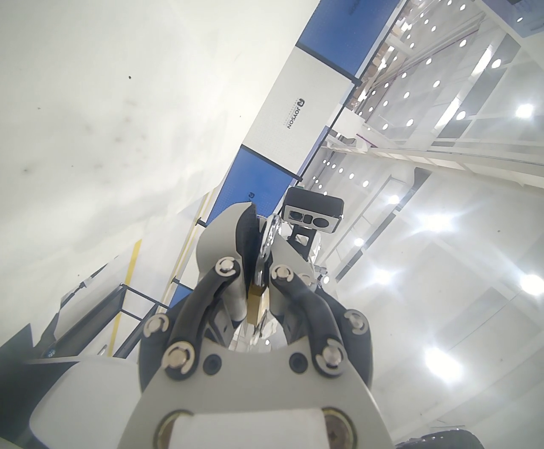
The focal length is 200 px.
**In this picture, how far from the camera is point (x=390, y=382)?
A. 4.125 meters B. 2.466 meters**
A

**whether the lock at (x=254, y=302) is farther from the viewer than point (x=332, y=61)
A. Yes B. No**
B

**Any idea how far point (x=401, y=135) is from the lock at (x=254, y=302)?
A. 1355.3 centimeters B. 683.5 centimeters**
B

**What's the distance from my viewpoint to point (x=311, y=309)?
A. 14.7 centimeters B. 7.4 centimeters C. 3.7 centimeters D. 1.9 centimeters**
B

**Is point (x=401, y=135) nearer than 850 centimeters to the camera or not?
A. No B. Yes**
B

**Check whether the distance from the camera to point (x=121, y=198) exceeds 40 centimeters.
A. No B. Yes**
A

